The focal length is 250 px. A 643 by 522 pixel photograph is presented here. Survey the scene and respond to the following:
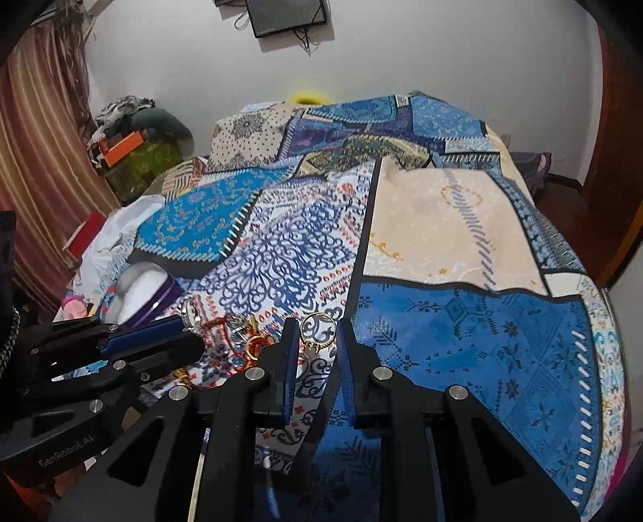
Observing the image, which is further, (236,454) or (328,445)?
(328,445)

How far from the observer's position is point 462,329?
126mm

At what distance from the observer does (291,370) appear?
0.086 m

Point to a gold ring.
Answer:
(317, 331)

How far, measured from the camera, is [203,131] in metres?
1.437

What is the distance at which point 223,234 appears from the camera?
0.980 ft

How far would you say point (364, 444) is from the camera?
0.273 ft

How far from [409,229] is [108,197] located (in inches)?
77.84

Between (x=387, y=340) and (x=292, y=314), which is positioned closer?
(x=387, y=340)

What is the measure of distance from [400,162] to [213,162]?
1.674 ft

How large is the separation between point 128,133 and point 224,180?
1376mm

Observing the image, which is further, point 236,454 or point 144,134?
point 144,134

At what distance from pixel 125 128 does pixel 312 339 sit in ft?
5.721

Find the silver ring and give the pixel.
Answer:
(191, 315)

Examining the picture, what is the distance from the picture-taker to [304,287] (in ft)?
0.558

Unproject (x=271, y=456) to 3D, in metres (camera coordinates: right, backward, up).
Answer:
(-0.018, -0.083, -0.083)

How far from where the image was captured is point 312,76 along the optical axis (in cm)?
109.4

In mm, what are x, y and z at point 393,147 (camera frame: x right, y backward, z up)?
(149, -407, 220)

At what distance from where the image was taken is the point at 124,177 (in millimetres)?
1234
